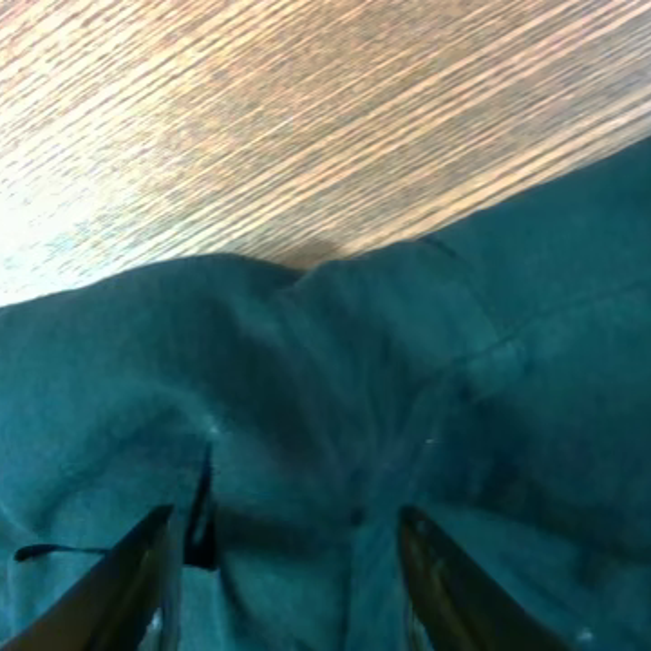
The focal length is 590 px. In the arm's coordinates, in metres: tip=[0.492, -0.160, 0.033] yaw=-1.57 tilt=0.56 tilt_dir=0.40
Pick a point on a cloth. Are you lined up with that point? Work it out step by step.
Cloth: at (572, 373)
Going straight down, the gripper lands at: (320, 496)
Gap right in the image ≈ 0.052 m
Gap up in the image ≈ 0.027 m
Image right, in the arm's axes = (cos(yaw), sin(yaw)) = (cos(-1.57), sin(-1.57)) = (0.001, -1.000)
Image up, in the arm's axes = (-sin(yaw), cos(yaw)) = (1.000, 0.001)
Move = gap right * image right + gap up * image up = 0.052 * (0.001, -1.000) + 0.027 * (1.000, 0.001) = (0.027, -0.052) m
New position = tip + move = (0.492, -0.160) + (0.027, -0.052) = (0.519, -0.212) m
Distance to move = sqrt(0.027^2 + (-0.052)^2) = 0.059 m
Lined up (within 0.02 m)? 0.059 >= 0.02, so no
